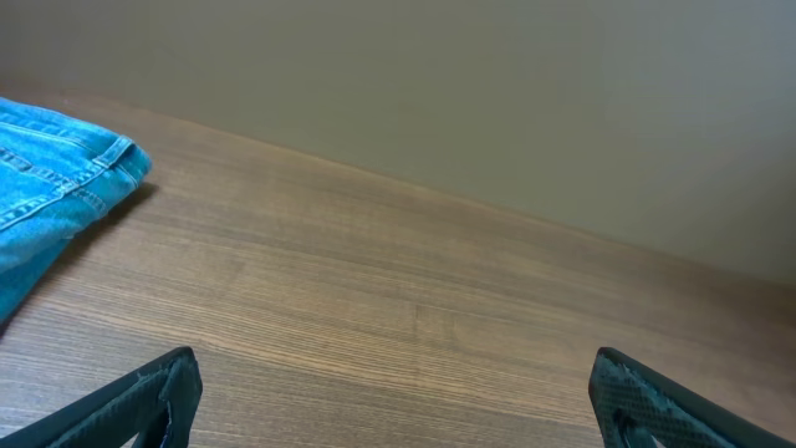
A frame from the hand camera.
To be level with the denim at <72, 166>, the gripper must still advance 0.236 m.
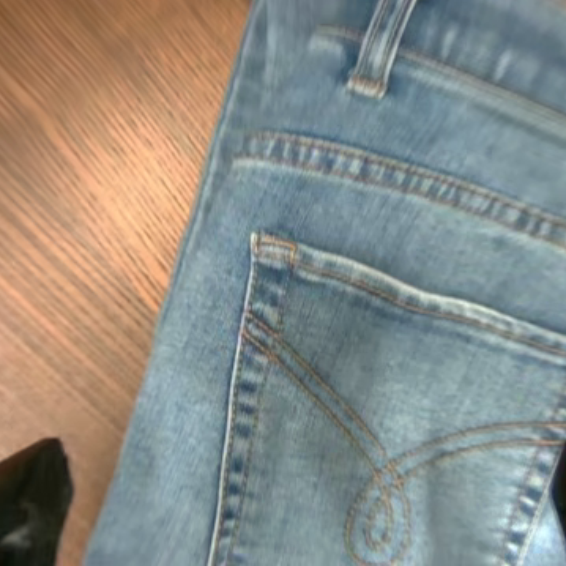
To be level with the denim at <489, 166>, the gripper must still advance 0.154 m.
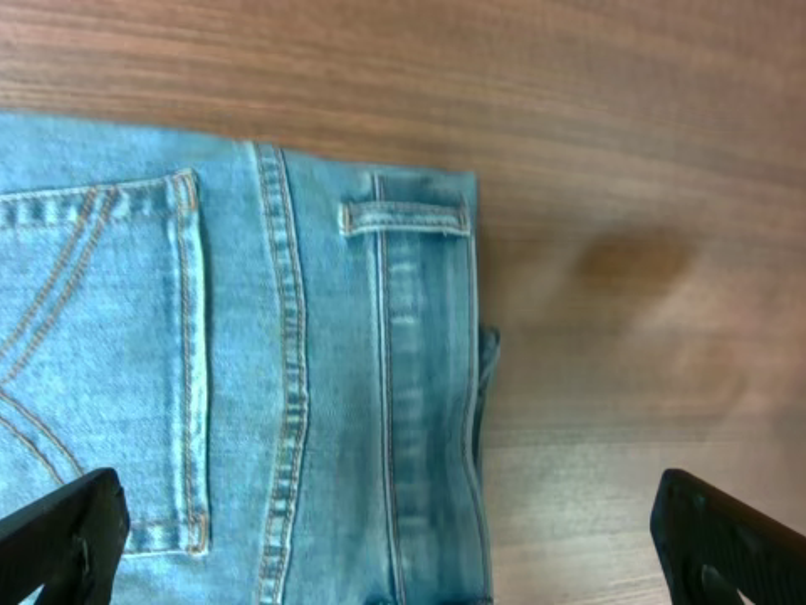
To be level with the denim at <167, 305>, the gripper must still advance 0.136 m.
